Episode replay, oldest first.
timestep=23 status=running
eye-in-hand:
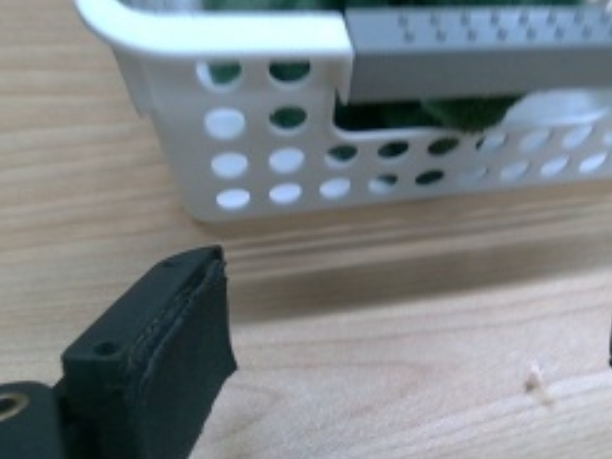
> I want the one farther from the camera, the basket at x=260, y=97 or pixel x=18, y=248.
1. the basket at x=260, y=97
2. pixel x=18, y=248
2. pixel x=18, y=248
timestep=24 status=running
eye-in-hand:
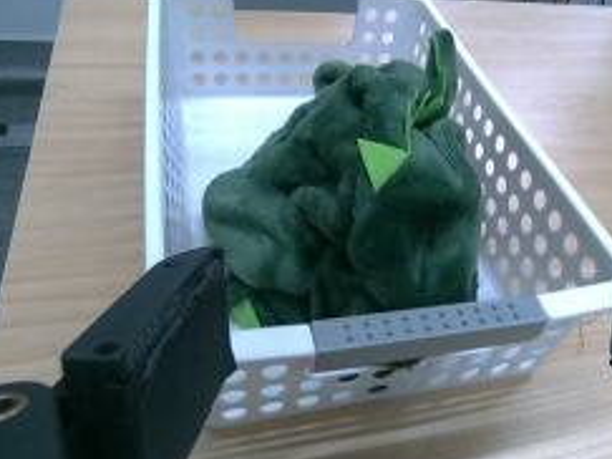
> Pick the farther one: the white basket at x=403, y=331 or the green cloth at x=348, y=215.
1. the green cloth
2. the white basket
1. the green cloth
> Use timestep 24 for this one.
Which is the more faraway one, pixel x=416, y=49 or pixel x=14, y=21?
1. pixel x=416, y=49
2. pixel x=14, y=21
2. pixel x=14, y=21
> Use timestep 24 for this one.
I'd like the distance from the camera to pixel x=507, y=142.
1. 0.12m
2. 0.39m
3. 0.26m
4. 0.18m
3. 0.26m
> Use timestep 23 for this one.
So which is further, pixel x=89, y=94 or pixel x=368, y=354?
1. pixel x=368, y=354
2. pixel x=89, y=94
2. pixel x=89, y=94
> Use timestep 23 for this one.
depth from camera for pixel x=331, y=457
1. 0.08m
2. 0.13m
2. 0.13m
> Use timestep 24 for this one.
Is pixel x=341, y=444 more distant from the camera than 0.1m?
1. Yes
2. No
1. Yes
